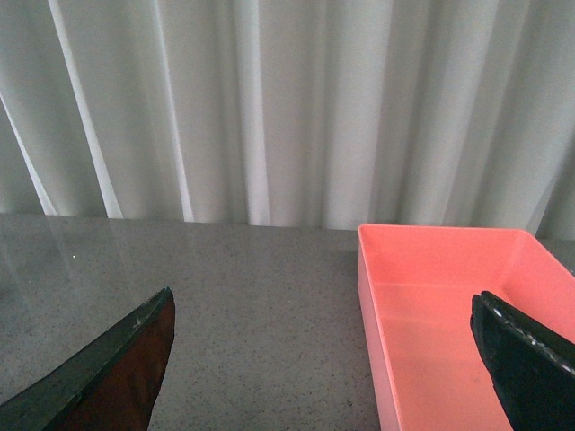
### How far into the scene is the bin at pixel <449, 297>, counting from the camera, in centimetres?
53.2 cm, roughly.

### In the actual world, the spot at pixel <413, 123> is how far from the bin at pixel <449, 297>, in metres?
About 0.313 m apart.

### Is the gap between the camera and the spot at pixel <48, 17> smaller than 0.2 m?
no

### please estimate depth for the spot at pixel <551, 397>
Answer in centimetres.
7.2 cm, roughly.

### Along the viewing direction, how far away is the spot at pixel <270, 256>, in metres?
I'd say 0.631 m.

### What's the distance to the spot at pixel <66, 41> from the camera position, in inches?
Around 22.2 in.

